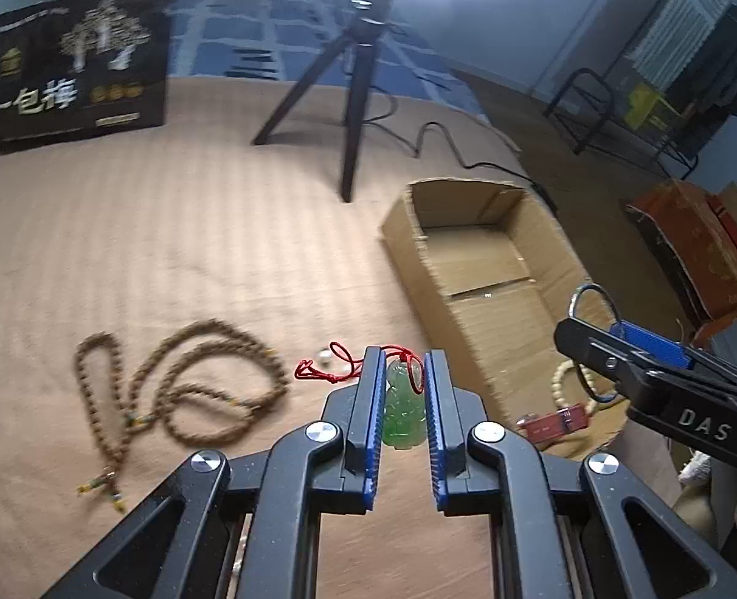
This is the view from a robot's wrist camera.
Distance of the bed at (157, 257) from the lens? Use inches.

10.4 in.

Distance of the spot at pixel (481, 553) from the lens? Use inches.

8.8 in.

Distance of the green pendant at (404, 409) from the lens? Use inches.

5.0 in.

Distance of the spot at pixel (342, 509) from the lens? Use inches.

2.8 in.

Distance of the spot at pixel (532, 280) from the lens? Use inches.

15.0 in.

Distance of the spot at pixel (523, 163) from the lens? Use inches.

50.0 in.

